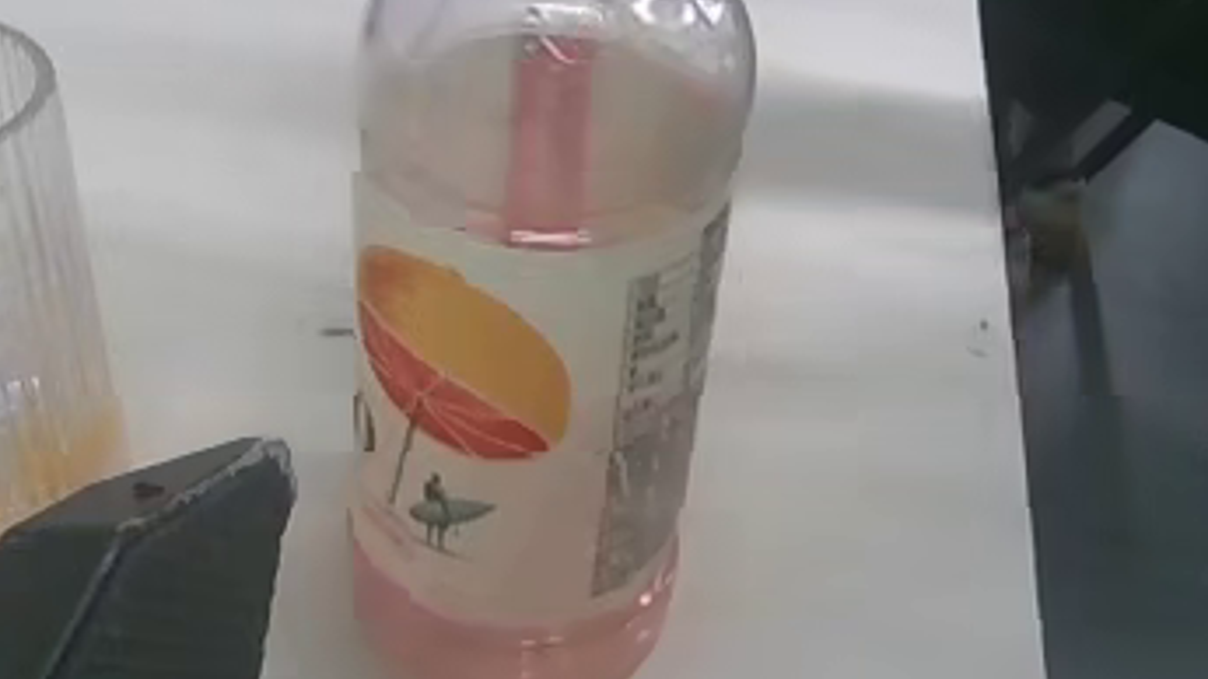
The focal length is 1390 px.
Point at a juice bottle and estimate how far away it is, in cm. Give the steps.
Location: (558, 68)
Endpoints: (360, 116), (745, 127)
Apparent size = √((745 − 360)² + (127 − 116)²) = 385 px
Physical size ≈ 5.7 cm
Distance = focal length × physical size / apparent size = 1390 × 5.7 / 385 = 20.6 cm
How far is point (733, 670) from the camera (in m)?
0.261
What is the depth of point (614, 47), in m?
0.191
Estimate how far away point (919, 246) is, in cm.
39.0
